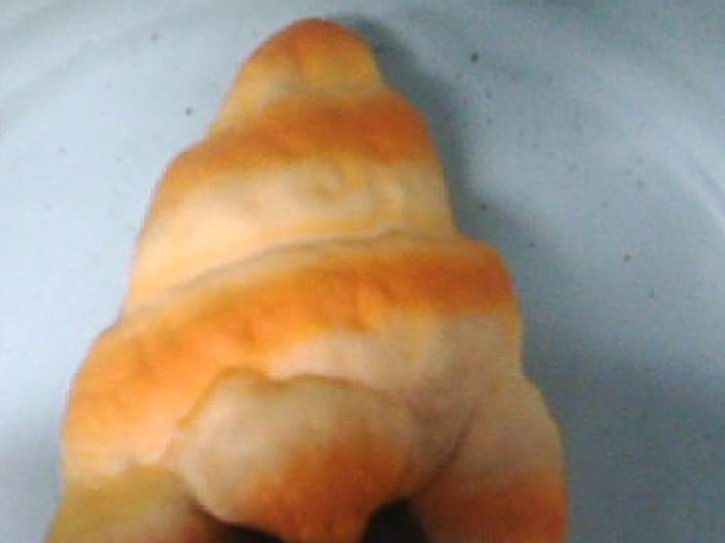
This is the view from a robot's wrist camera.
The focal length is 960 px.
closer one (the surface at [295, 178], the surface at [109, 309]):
the surface at [295, 178]
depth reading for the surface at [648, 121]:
164 mm
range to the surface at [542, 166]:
166 mm
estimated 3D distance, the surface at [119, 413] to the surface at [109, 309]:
44 mm
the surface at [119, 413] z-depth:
115 mm
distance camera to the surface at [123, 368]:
117 mm
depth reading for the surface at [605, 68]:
163 mm
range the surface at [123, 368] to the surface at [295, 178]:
33 mm
